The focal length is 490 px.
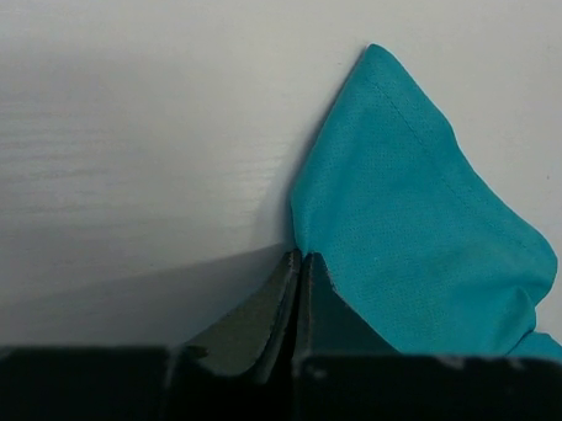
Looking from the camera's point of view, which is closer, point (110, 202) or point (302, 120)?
point (110, 202)

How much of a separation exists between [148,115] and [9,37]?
0.03 m

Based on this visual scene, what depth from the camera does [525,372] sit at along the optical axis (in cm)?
3.1

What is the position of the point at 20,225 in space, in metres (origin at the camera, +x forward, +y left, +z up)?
(0.114, 0.059, -0.003)

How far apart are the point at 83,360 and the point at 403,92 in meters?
0.16

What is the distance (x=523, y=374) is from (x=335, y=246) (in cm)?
13.2

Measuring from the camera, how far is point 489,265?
0.675 feet

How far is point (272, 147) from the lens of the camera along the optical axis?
0.15m

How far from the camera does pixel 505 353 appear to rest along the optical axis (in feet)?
0.71

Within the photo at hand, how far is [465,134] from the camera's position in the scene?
0.674ft

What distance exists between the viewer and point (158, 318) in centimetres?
13.1

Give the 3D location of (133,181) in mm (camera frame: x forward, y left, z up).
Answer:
(128, 37, 7)

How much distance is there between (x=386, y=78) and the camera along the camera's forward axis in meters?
0.17

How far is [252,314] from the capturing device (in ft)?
0.31

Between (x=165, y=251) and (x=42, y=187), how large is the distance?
0.03m

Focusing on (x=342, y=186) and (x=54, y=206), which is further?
(x=342, y=186)

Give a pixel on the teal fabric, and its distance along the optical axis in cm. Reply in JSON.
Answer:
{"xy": [424, 224], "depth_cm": 18.6}

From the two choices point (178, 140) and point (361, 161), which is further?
point (361, 161)
